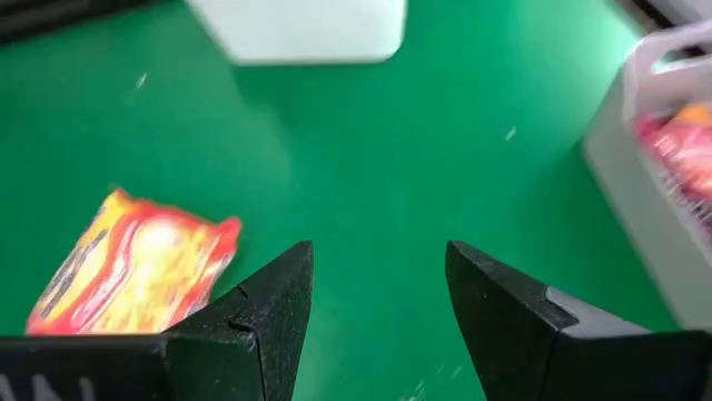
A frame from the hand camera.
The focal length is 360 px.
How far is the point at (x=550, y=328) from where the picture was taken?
It's 61 mm away.
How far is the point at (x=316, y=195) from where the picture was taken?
It's 286 mm away.
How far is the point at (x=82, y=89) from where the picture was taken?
It's 368 mm away.
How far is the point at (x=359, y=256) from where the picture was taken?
It's 261 mm away.
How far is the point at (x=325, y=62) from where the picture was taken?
It's 347 mm away.
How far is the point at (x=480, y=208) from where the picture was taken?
It's 267 mm away.
